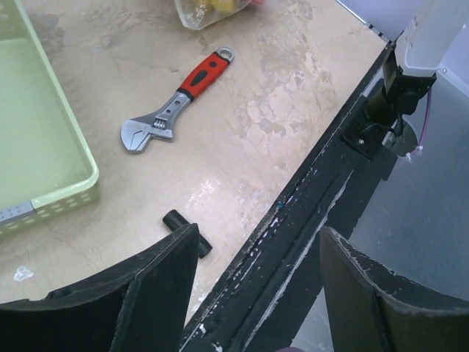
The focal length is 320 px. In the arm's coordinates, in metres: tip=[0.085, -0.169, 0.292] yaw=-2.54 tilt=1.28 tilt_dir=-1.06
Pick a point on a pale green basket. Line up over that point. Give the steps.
Pale green basket: pixel (27, 164)
Spot straight below the gripper: (195, 286)
Offset right in the picture ≈ -0.220 m
Offset up in the picture ≈ 0.134 m
Picture right, in the arm's axes = (cos(yaw), sin(yaw)) = (cos(-2.54), sin(-2.54)) = (-0.824, -0.566)
Picture up, in the arm's axes = (-sin(yaw), cos(yaw)) = (0.566, -0.824)
Move = offset right · picture right + offset up · picture up = -0.220 · (-0.824, -0.566) + 0.134 · (0.566, -0.824) = (0.257, 0.014) m
Target = tip + move = (0.085, -0.169) + (0.257, 0.014) = (0.342, -0.155) m
Length of the move = √(0.257² + 0.014²) = 0.257 m
Already lined up (within 0.02 m)? 0.257 ≥ 0.02, so no
